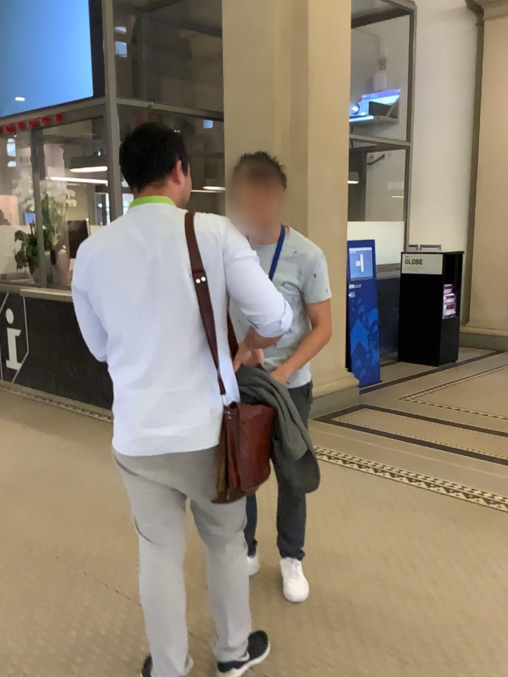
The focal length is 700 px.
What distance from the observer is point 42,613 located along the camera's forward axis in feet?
9.11

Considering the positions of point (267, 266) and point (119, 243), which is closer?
point (119, 243)

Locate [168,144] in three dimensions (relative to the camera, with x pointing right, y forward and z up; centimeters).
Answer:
(-25, 206, 57)

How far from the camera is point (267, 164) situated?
2.57 meters

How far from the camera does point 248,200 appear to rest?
255 cm

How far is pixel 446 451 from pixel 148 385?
3180 millimetres

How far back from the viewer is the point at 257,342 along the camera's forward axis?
2.23m

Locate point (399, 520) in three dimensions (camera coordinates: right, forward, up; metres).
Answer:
(0.76, 3.62, -0.95)

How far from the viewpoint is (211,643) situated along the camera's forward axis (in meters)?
2.34

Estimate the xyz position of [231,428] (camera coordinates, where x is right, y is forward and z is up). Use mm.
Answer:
(-65, 2011, -260)

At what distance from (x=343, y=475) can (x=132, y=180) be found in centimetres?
279

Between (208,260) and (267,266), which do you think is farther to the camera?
(267,266)

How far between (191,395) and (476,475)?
280cm

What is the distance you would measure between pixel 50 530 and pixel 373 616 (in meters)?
1.73

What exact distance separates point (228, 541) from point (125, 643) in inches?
26.9

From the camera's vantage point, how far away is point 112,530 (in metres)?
3.54

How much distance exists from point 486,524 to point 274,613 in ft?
4.55

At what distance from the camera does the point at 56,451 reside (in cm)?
480

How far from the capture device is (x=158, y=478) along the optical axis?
6.83 feet

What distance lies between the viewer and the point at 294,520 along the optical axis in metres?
2.54
